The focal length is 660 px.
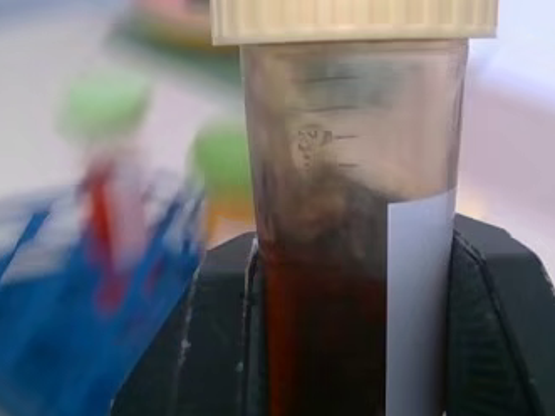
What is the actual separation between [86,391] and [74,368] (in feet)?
0.04

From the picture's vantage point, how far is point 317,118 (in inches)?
2.91

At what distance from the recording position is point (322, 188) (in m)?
0.08

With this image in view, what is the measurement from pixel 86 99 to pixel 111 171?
3.2cm

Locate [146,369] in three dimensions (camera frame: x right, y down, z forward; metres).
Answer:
(-0.013, 0.016, 0.066)

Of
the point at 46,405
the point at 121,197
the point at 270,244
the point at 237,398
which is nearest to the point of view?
the point at 237,398

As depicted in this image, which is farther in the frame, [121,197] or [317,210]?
[121,197]

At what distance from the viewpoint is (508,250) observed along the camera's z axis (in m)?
0.08

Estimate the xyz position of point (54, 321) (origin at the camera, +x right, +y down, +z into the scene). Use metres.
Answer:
(-0.089, 0.045, 0.263)

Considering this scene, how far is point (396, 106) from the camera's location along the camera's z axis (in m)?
0.07

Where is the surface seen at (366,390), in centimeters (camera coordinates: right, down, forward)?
(1.1, 2.2, 8.0)

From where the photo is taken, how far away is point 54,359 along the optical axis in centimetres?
24.7

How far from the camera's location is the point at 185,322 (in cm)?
7.1

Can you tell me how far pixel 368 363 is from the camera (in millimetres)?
79

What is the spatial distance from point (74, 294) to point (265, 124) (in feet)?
0.72

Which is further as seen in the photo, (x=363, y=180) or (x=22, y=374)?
(x=22, y=374)

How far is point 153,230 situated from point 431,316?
9.65 inches

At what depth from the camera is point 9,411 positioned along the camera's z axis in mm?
263

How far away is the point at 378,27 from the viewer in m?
0.07

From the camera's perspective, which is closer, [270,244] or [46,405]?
[270,244]

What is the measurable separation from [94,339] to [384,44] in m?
0.21

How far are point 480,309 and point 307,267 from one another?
20 millimetres

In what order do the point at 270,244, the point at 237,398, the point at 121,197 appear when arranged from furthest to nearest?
the point at 121,197
the point at 270,244
the point at 237,398
